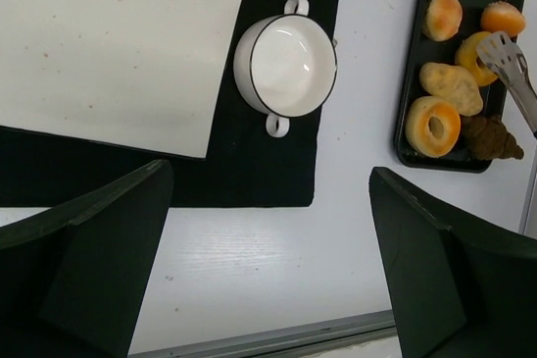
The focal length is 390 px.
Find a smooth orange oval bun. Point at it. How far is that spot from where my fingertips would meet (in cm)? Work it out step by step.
Where the fingertips would meet: at (268, 171), depth ~ 14.9 cm
Smooth orange oval bun: at (501, 17), depth ~ 59.5 cm
Forward = object depth - fingertip depth = 59.5 - 14.9 = 44.6 cm
Right of the fingertips ~ 34.4 cm
Down from the fingertips ~ -19.0 cm
Total distance = sqrt(forward**2 + right**2 + down**2) = sqrt(44.6**2 + 34.4**2 + (-19.0)**2) = 59.4 cm
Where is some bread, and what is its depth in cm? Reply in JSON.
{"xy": [444, 16], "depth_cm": 53.3}
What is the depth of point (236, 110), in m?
0.420
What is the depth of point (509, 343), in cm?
6.5
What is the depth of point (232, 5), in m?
0.395
